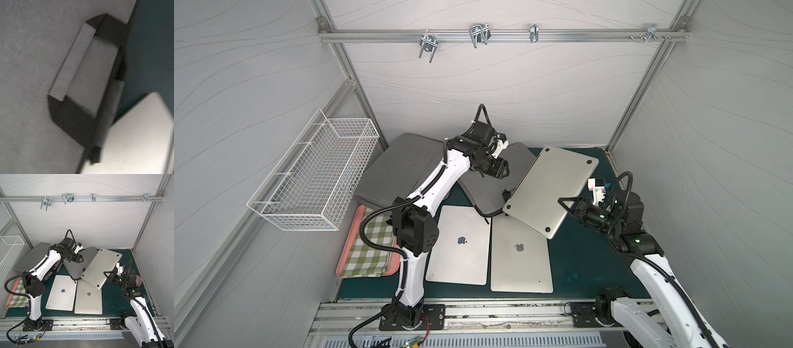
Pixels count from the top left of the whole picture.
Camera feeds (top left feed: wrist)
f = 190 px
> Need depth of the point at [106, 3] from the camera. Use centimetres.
Roughly 28.3 cm
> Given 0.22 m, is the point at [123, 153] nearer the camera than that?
No
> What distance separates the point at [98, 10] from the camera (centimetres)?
Roughly 27.9 cm
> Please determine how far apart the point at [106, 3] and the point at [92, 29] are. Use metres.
Roughly 0.045 m
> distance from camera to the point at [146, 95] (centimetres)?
Roughly 33.8 cm
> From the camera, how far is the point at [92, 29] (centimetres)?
Roughly 27.4 cm
